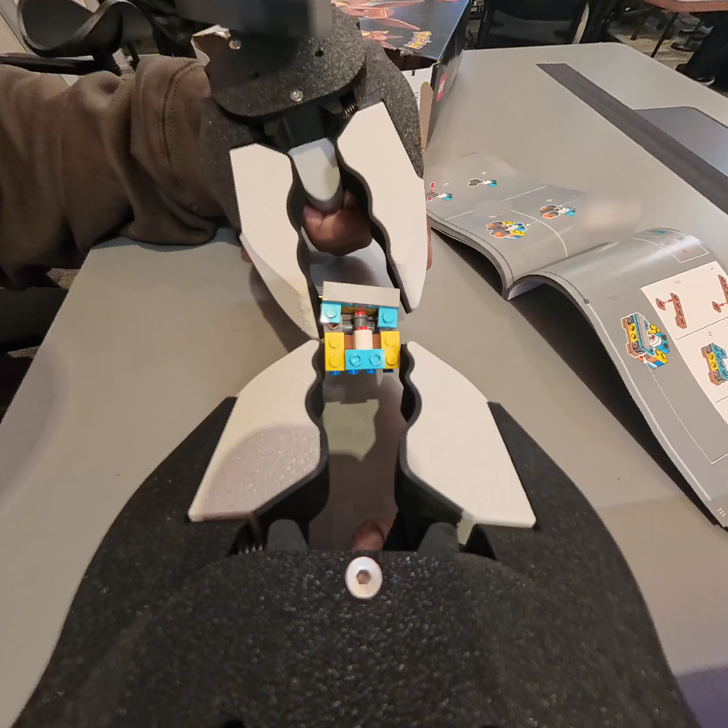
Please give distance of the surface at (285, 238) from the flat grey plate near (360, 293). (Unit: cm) About 4 cm apart.
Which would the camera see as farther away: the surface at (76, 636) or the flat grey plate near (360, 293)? I'd go with the flat grey plate near (360, 293).
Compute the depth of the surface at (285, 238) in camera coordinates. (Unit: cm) Close to 13 cm.
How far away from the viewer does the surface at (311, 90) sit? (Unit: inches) 5 in.
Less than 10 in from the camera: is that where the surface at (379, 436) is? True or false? true
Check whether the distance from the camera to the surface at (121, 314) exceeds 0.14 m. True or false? true
